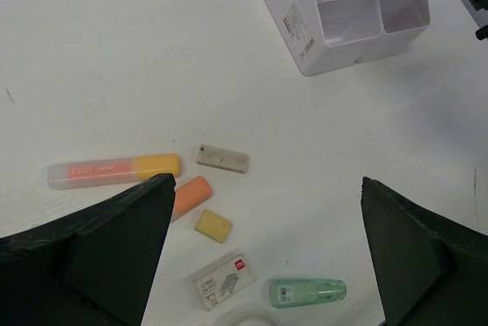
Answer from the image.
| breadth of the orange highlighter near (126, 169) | 2.3 centimetres |
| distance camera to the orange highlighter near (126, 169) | 33.3 centimetres |
